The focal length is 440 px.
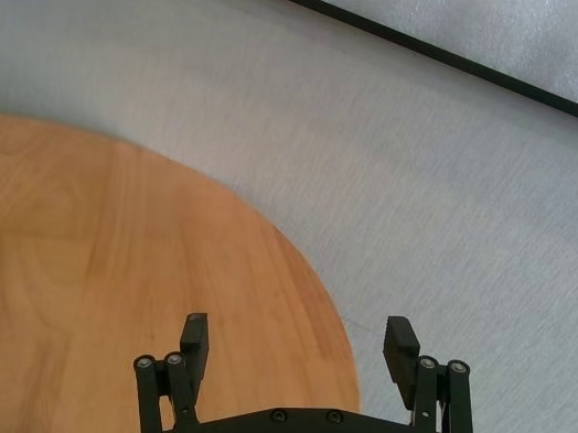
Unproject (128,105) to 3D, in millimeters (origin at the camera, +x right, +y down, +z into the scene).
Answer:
(-214, -148, 566)

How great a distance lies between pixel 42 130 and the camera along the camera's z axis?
522mm

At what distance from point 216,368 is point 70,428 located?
10.5 cm

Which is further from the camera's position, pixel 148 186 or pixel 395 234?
pixel 395 234

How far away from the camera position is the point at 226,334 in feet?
1.150

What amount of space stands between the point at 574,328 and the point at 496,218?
176mm

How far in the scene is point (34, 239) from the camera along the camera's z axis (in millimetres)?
360

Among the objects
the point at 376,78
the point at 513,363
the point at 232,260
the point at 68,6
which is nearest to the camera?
the point at 232,260

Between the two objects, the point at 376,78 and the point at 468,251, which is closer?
the point at 376,78

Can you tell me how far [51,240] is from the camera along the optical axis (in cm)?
36.6

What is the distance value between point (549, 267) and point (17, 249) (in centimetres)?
56.1

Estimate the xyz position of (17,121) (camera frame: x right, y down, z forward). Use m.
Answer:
(-0.338, -0.118, 0.518)

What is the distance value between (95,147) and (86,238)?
195mm

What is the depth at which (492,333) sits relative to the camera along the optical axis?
1.894 feet

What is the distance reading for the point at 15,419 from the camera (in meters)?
0.236

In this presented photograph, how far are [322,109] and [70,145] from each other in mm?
309

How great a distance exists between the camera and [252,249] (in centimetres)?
46.8

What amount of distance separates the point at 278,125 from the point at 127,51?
215 millimetres

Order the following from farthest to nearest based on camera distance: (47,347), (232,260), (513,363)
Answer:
(513,363) → (232,260) → (47,347)

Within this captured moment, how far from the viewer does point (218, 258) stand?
0.433 m

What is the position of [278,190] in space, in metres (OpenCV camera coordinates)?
(-0.014, -0.035, 0.566)

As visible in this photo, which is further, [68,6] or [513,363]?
[513,363]

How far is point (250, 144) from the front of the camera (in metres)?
0.550
